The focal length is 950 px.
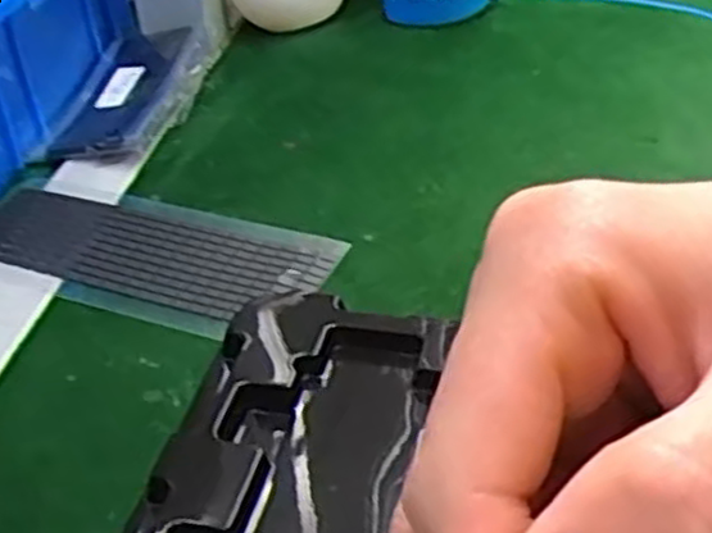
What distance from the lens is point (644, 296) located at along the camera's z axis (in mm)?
139

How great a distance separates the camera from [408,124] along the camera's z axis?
1.493ft

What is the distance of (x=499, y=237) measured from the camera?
148mm

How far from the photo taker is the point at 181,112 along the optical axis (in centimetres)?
47.9

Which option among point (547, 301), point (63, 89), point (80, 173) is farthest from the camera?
point (63, 89)

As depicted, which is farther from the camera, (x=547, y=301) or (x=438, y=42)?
(x=438, y=42)

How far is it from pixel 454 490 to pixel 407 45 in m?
0.432

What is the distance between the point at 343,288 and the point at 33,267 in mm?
129

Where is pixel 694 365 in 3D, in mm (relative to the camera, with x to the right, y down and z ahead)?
(50, 15, 139)

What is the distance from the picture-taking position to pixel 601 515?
118mm

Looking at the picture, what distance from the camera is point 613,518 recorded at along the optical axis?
0.117 meters

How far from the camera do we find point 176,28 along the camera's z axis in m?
0.515

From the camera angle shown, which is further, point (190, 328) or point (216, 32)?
point (216, 32)

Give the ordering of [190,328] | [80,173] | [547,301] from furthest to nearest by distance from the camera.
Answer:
[80,173] → [190,328] → [547,301]

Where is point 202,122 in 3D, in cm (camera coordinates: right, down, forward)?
(-7.7, -7.2, 47.6)

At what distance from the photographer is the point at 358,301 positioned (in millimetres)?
362

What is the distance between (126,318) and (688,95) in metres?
0.297

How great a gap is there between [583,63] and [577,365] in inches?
15.65

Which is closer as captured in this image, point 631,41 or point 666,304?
point 666,304

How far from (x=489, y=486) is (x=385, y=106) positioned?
35.5 cm

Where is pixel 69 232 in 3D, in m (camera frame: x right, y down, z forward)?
(-0.122, -0.015, 0.408)

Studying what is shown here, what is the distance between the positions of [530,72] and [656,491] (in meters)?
0.411

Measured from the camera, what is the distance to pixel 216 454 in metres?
0.269
